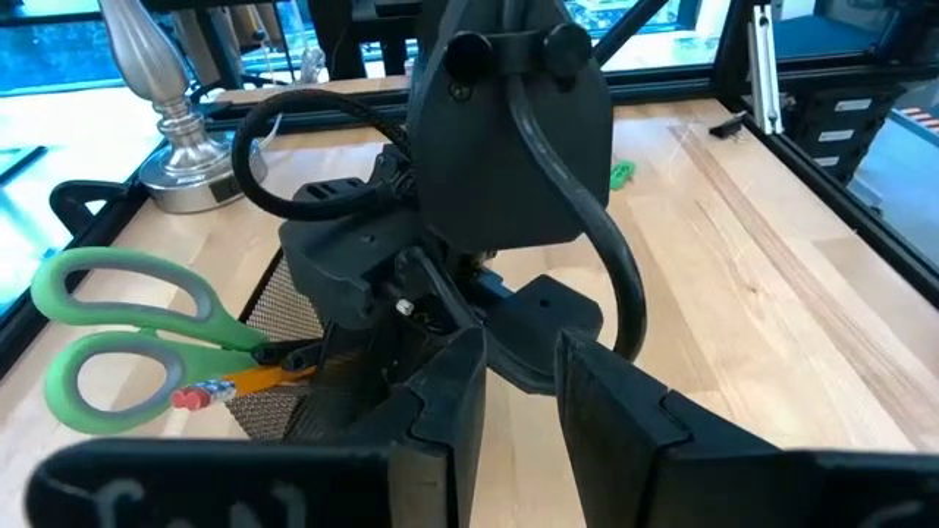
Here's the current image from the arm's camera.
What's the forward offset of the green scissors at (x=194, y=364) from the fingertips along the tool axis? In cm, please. Estimated 7.9 cm.
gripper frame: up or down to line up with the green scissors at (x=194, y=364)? It's down in the gripper's frame.
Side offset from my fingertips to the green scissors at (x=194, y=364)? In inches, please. From here, 5.1 in left.
